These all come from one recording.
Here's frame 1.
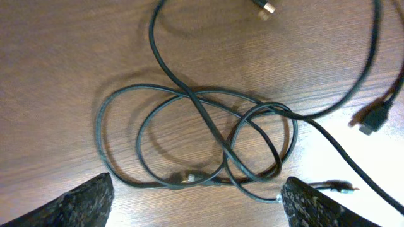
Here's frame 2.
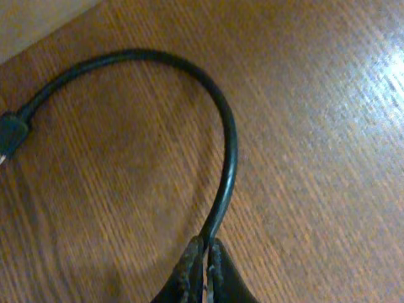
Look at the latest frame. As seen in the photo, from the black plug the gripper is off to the right.
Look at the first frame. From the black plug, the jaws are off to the left as seen in the photo.
